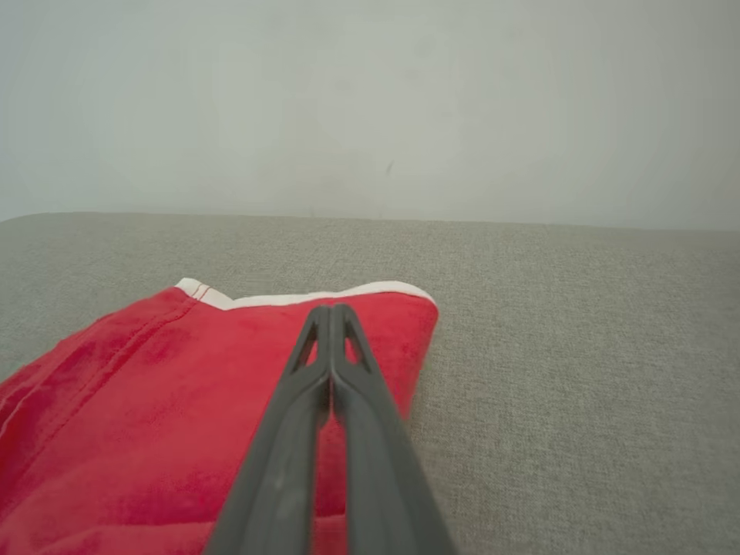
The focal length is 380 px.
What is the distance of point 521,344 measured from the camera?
0.700ft

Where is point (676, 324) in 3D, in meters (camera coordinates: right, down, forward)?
(0.173, 0.027, 0.219)

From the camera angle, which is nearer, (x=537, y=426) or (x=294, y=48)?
(x=537, y=426)

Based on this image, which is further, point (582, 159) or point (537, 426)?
point (582, 159)

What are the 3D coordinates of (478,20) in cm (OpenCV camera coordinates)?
(10.6, -25.4, 39.5)

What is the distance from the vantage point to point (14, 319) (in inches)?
11.08

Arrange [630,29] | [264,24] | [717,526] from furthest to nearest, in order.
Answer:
[264,24] > [630,29] > [717,526]

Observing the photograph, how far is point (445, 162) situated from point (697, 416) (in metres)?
0.369

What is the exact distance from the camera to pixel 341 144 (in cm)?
49.1

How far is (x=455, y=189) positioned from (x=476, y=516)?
0.406 meters

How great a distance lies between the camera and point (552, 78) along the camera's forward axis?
40.7 cm

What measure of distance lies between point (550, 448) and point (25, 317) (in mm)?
379

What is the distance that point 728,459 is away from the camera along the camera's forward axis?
154 mm

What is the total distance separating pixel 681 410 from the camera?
0.174 meters

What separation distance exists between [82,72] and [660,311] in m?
0.712

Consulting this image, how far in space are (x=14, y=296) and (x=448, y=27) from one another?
0.490m

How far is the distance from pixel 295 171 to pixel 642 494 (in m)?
0.490

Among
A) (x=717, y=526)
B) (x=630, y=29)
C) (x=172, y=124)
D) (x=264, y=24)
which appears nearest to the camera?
(x=717, y=526)

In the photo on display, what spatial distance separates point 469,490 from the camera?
0.151 metres

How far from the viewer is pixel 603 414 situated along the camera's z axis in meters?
0.175

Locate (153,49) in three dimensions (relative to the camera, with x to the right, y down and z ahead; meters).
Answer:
(-0.274, -0.290, 0.478)

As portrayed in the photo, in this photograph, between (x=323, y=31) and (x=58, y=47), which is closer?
(x=323, y=31)

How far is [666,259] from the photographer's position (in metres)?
0.280
